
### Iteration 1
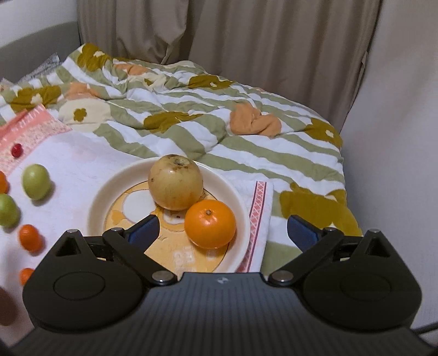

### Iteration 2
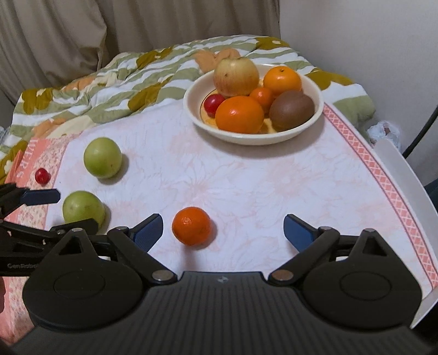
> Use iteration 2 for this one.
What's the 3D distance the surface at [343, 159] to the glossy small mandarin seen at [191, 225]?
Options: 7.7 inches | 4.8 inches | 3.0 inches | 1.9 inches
7.7 inches
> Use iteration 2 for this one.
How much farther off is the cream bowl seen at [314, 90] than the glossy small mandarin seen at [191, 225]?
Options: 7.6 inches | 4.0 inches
4.0 inches
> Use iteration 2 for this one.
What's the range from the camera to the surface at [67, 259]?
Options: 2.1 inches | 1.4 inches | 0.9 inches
2.1 inches
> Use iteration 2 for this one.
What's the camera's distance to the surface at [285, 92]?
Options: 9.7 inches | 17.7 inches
9.7 inches
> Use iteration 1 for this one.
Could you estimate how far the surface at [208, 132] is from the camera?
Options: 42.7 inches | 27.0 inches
27.0 inches
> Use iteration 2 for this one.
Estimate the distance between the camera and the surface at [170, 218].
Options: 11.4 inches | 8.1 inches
8.1 inches
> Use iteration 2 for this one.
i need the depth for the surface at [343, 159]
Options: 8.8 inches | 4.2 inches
8.8 inches
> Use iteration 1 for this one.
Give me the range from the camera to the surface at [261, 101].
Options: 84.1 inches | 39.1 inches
39.1 inches
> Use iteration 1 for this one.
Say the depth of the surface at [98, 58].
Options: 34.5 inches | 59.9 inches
34.5 inches
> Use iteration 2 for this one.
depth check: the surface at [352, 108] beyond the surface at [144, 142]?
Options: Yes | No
Yes
